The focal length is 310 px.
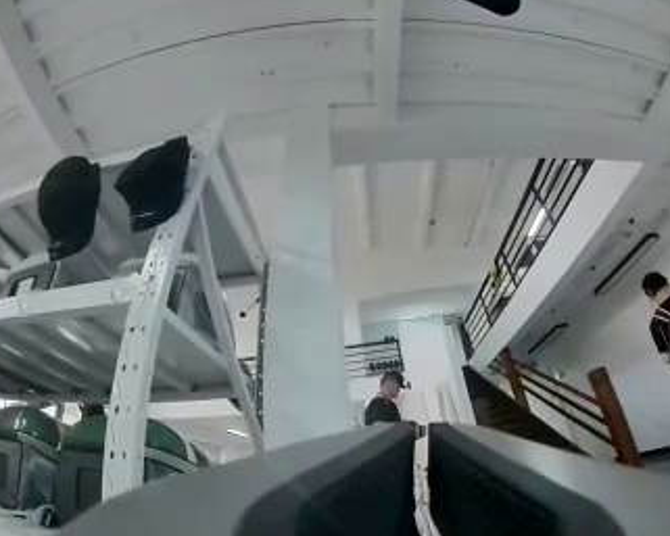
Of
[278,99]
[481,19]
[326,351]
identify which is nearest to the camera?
[326,351]

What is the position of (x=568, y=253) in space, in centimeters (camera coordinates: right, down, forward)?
(197.5, -14.2, 221.4)

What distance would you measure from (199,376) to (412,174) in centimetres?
391.7

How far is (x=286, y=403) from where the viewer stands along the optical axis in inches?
30.19

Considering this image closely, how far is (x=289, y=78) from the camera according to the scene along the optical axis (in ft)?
4.506

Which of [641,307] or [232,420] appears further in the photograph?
[232,420]

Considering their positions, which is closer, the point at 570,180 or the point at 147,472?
the point at 147,472

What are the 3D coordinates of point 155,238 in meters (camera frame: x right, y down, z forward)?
(-0.316, -0.051, 0.542)

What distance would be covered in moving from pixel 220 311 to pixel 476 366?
426.0 centimetres

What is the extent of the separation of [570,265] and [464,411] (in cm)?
156.1

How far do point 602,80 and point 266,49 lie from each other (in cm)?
176.3

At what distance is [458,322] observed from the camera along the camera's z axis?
4.795 meters

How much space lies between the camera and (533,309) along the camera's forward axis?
9.135 feet

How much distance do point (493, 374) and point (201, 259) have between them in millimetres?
4218

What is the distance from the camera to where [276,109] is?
59.06 inches

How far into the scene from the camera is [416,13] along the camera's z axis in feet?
3.656

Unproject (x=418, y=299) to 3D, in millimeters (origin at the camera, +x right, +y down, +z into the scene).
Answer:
(1356, 519, 5026)

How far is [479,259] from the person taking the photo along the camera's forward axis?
195.28 inches

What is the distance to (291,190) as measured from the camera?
3.893ft

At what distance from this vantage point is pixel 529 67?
123.8cm

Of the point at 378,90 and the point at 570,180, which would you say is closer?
the point at 378,90

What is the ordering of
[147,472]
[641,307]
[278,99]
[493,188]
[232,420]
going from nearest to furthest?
[147,472] < [278,99] < [641,307] < [232,420] < [493,188]

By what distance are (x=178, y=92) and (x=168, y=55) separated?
186mm
